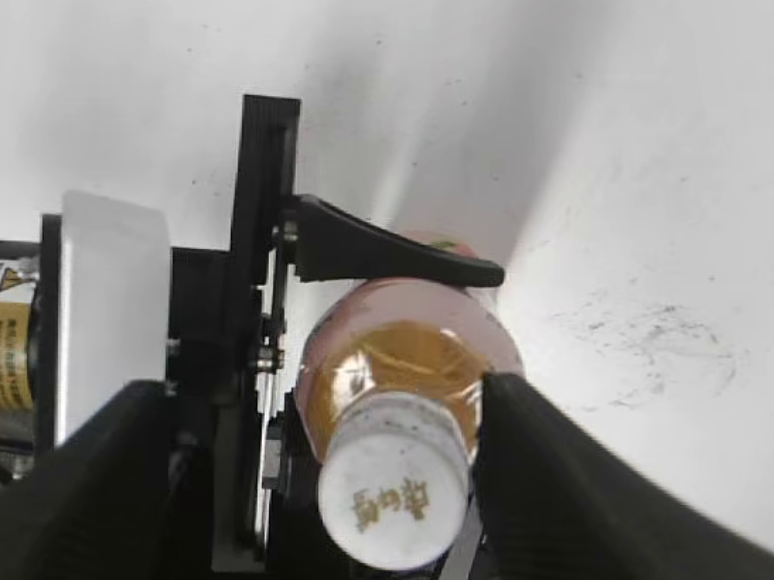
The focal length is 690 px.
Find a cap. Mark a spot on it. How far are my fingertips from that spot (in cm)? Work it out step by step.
Where the fingertips would meet: pixel (324, 427), depth ~ 12.1 cm
Cap: pixel (394, 474), depth ~ 13.6 cm
Forward = object depth - fingertip depth = 13.6 - 12.1 = 1.5 cm
Right of the fingertips ~ 1.4 cm
Down from the fingertips ~ 1.2 cm
Total distance = sqrt(forward**2 + right**2 + down**2) = sqrt(1.5**2 + 1.4**2 + 1.2**2) = 2.4 cm
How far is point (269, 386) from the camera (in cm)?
23.9
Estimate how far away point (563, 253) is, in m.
0.333
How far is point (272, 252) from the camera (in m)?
0.232
